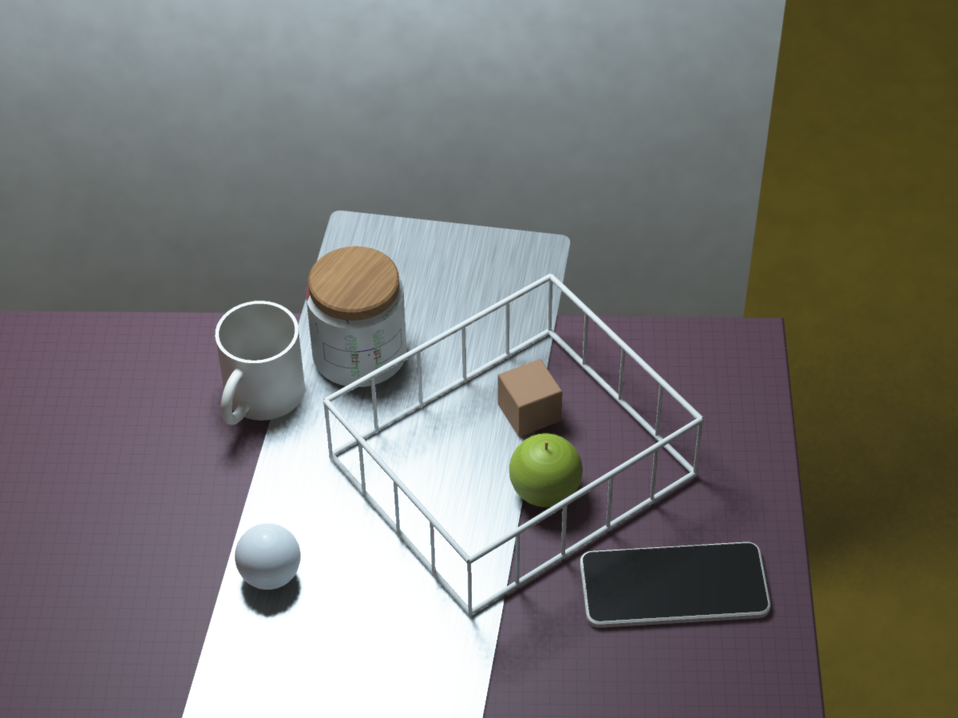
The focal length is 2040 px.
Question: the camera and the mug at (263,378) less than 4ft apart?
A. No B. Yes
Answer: A.

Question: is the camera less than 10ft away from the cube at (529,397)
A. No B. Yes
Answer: B.

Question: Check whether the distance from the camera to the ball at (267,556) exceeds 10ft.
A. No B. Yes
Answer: A.

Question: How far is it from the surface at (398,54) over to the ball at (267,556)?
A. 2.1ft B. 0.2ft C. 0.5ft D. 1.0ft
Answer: A.

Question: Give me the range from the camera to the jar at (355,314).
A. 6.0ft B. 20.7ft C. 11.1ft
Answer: A.

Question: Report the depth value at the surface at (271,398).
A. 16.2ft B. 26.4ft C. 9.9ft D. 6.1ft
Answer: D.

